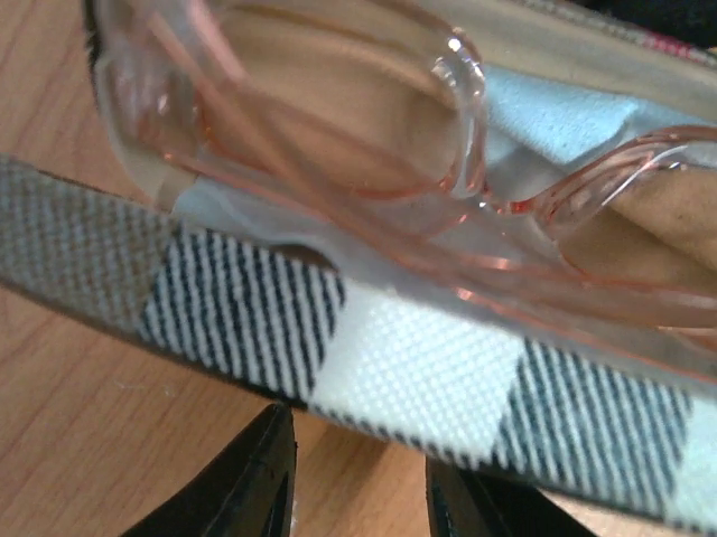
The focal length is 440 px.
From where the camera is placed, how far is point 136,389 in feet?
0.36

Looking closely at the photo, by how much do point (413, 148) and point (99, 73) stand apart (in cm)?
8.2

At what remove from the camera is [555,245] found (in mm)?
108

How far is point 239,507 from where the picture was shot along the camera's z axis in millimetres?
61

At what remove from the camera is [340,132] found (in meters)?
0.11

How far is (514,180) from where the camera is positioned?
10.7cm

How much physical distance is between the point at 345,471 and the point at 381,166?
0.251 ft

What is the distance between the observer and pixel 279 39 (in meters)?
0.11

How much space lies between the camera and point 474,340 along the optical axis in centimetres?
5.1

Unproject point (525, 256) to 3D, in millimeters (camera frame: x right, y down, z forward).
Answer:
(42, -3, 108)

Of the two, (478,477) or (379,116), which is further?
(379,116)

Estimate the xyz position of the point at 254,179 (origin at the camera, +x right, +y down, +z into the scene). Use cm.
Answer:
(-2.5, -2.3, 11.0)

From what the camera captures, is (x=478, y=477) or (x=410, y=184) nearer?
(x=478, y=477)

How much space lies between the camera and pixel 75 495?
0.11m

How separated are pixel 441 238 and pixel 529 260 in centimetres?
2.2

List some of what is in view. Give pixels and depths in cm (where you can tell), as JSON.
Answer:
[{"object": "blue cloth", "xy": [560, 112]}, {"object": "open case", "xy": [426, 380], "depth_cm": 5.0}]

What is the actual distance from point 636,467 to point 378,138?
0.285 feet
